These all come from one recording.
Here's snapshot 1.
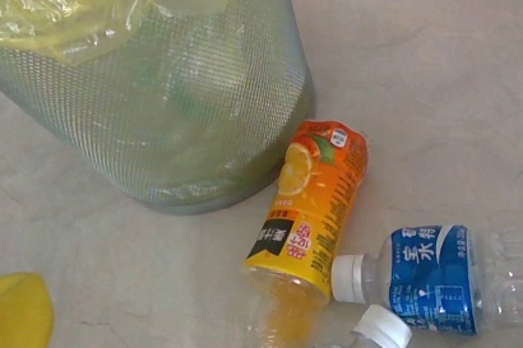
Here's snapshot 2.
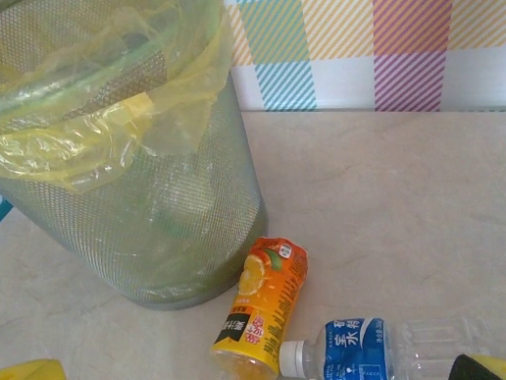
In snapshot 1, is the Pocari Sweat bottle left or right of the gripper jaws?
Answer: right
